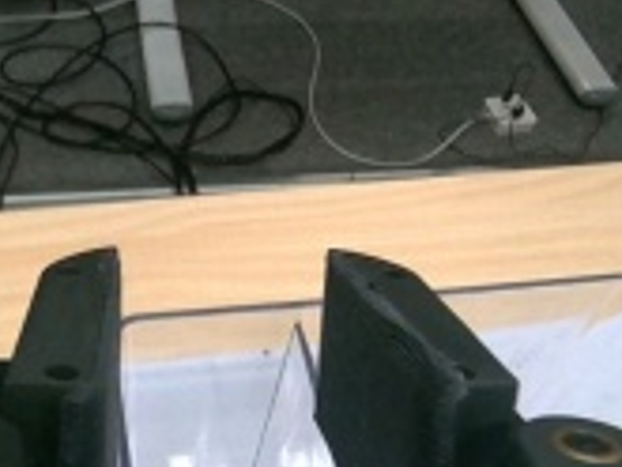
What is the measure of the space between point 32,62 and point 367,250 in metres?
1.123

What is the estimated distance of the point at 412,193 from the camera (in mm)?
380

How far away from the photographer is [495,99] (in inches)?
57.54

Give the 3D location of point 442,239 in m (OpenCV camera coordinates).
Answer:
(0.054, 0.003, 0.366)

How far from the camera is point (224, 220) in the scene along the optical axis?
1.153 feet

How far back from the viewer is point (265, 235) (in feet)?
1.149

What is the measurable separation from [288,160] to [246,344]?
1.103 m

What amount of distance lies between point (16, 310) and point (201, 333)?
0.509 feet

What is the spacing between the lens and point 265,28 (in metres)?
1.494

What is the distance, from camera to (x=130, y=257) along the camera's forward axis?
0.331 meters

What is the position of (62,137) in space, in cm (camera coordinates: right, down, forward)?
(-38.0, -14.8, 122.0)

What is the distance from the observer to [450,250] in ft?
1.190

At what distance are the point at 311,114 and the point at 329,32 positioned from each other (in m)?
0.235

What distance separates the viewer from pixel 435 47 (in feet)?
5.064

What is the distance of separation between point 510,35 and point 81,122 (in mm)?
813

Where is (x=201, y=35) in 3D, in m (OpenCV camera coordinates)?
(-0.194, -0.343, 1.446)

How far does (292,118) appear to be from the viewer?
52.82 inches

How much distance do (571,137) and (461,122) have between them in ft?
0.584
